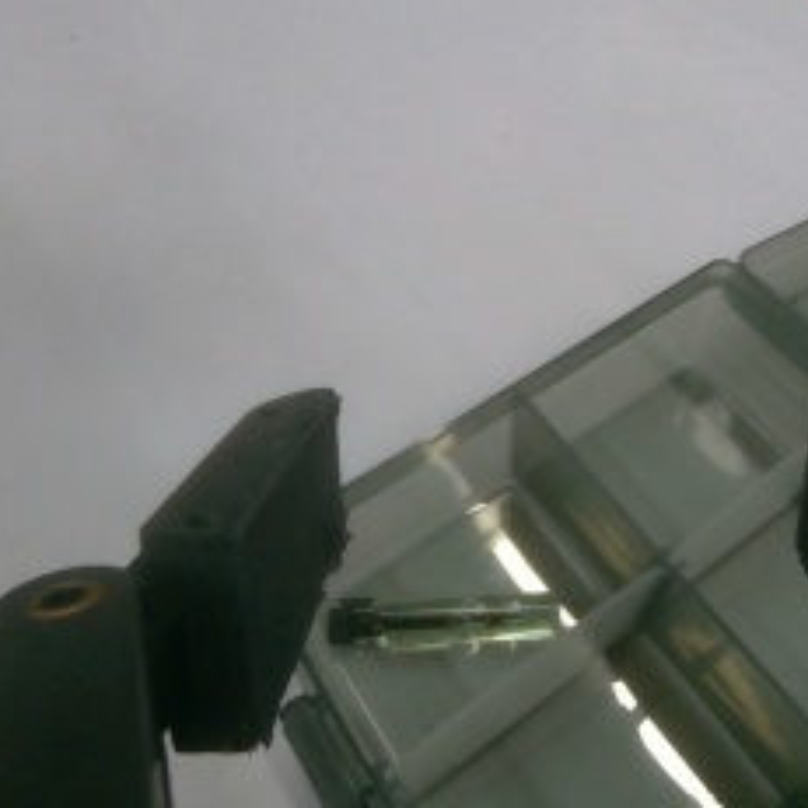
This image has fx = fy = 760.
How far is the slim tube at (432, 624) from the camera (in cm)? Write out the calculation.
Real size ≈ 5.3 cm
Edge pixels: (326, 627), (561, 621)
Size in the image = √((561 − 326)² + (627 − 621)²) = 235 px
Distance from the camera = focal length × real size / size in the image = 760 × 5.3 / 235 = 17.1 cm
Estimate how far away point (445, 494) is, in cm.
17.3
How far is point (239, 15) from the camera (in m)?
0.305
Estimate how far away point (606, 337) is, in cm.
17.1
